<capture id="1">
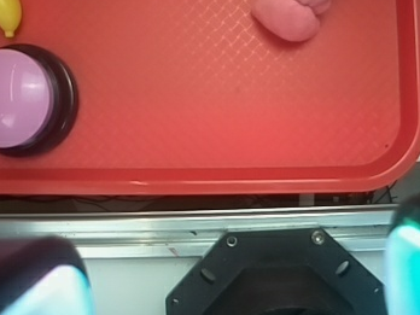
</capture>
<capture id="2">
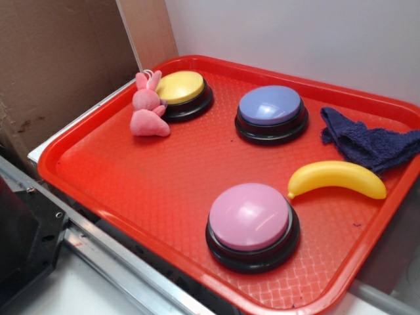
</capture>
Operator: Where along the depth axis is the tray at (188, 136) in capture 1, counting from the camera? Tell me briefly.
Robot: That's 30.8cm.
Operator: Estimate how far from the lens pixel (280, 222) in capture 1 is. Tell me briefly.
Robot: It's 29.0cm away.
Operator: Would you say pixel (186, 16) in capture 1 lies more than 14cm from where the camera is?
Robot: yes
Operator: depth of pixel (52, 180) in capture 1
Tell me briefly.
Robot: It's roughly 30.9cm from the lens.
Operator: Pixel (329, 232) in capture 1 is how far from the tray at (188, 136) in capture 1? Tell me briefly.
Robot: Straight line: 12.6cm.
